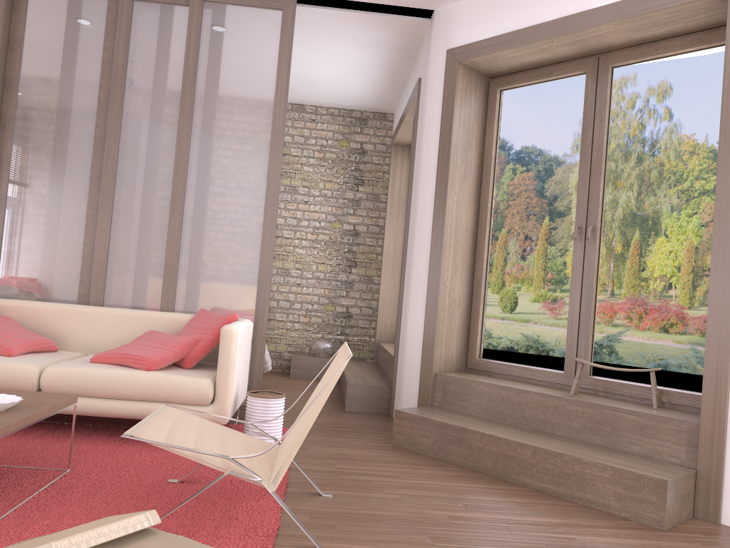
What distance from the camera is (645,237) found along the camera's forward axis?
395 centimetres

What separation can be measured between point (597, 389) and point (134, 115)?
3857 mm

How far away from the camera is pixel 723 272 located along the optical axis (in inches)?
128

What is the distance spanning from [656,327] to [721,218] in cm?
85

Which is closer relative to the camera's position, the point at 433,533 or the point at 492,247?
the point at 433,533

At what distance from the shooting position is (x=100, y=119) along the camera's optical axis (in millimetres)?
4810

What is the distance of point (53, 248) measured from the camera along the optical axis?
4.77 metres

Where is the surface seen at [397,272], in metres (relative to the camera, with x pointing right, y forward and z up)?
(0.37, 7.25, 0.02)

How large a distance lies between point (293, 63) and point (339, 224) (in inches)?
80.7

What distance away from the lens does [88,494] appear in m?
2.78

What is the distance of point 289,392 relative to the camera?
6132 mm

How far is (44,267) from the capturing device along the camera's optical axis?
15.6 feet

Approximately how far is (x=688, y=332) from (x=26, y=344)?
4.05 meters

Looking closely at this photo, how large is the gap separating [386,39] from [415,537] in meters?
4.27

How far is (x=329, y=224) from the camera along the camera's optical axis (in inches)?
301

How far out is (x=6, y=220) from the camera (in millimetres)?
4755

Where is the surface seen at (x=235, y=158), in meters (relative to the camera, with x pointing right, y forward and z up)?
(-0.98, 4.79, 0.88)

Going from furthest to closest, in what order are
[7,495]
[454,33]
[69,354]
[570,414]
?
[454,33]
[69,354]
[570,414]
[7,495]

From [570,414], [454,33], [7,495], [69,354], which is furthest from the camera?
[454,33]

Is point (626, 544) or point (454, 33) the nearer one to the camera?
point (626, 544)

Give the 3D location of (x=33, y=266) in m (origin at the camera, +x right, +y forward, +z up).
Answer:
(-2.50, 4.76, 0.06)

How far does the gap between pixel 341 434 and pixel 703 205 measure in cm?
276
